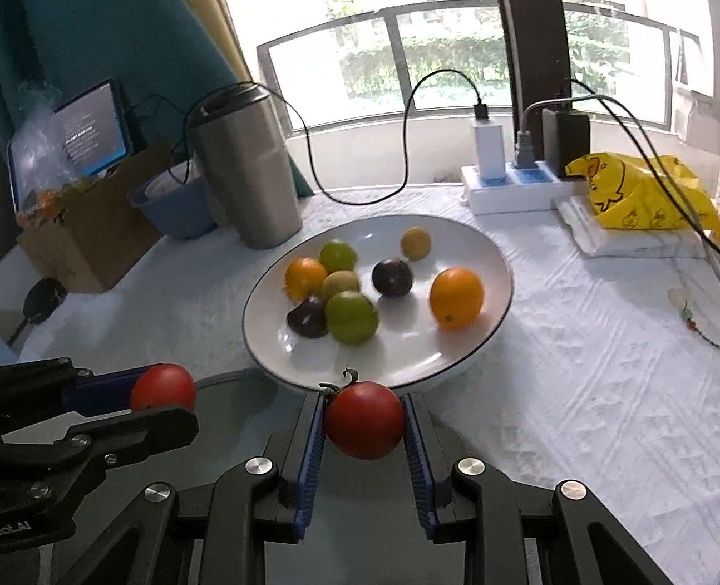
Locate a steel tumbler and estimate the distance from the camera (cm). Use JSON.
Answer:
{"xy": [251, 165], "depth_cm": 29.6}

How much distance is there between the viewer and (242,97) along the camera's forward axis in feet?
0.88

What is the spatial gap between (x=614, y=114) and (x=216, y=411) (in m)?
0.37

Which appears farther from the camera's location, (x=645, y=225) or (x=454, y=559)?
(x=645, y=225)

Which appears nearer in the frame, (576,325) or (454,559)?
(454,559)

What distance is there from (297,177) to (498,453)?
392 mm

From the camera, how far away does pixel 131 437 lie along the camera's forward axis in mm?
96

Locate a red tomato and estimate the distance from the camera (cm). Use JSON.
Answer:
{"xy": [162, 387], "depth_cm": 12.1}

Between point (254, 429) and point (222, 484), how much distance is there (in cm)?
12.6

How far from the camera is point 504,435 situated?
0.489ft

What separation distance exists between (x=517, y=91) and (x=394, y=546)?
467mm

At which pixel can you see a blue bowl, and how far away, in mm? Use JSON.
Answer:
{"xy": [176, 204], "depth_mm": 367}

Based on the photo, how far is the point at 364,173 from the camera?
1880mm

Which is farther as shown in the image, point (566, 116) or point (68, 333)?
point (68, 333)

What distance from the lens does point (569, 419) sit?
14.4 centimetres

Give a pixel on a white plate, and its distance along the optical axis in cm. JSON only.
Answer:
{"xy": [501, 276], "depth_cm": 20.0}

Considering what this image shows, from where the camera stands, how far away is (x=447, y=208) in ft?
1.11

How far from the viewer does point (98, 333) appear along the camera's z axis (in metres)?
0.31

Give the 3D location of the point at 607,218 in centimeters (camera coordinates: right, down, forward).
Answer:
(19.3, -6.1, 21.2)

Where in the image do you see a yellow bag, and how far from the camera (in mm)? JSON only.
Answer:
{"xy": [640, 192], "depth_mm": 188}

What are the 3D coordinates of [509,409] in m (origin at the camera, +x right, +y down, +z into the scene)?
(0.078, 0.060, 0.159)

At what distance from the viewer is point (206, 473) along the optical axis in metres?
0.17

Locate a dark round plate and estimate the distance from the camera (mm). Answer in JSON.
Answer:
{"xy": [367, 570], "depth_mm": 112}
